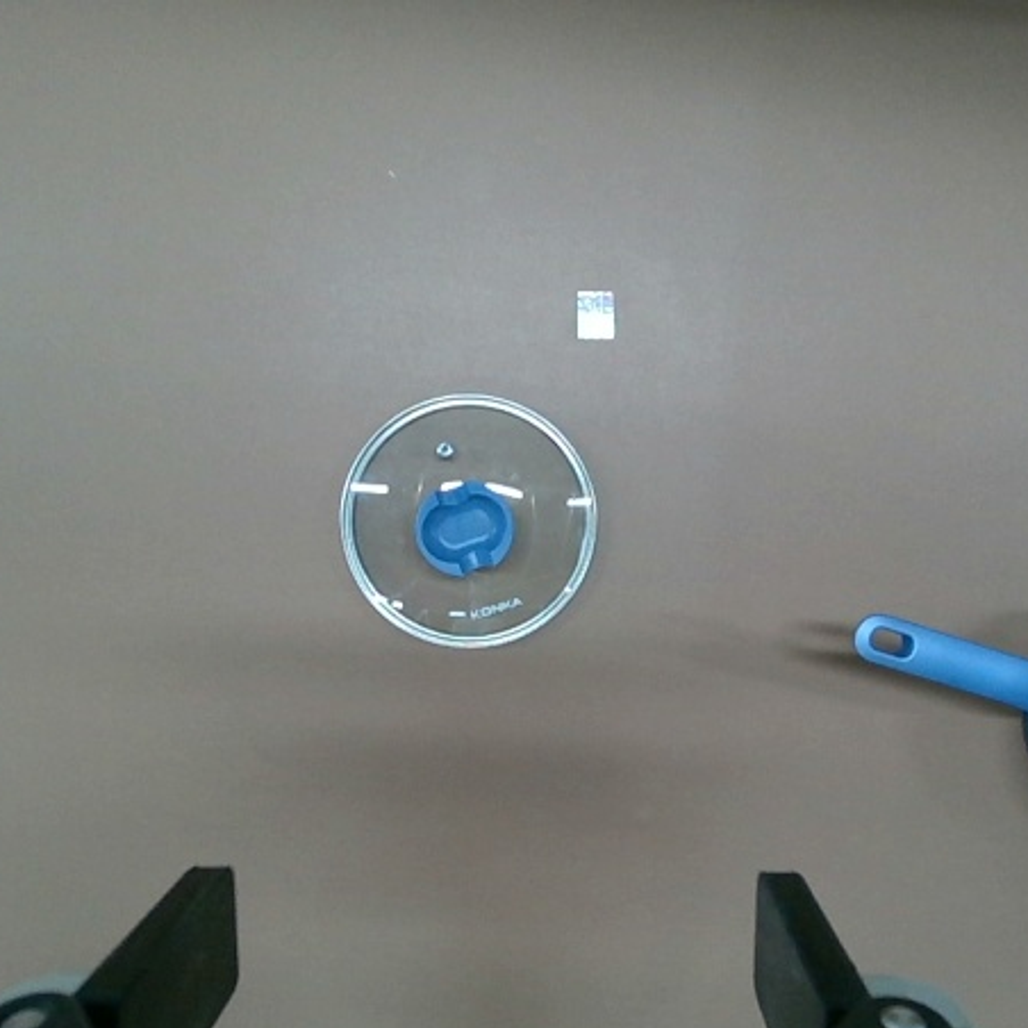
The estimated width of the blue lid knob is 0.063 m.
